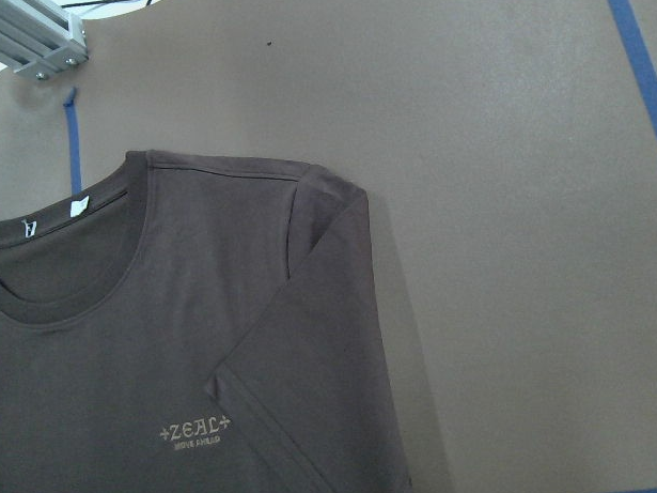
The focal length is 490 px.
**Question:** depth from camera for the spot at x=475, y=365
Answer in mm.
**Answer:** I'd estimate 279 mm.

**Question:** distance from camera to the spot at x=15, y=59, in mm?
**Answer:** About 393 mm.

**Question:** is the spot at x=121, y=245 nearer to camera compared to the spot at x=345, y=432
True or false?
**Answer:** False.

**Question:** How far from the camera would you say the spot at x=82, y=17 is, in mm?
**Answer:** Close to 419 mm.

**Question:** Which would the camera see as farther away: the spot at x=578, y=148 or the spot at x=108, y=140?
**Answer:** The spot at x=108, y=140 sits farther back.

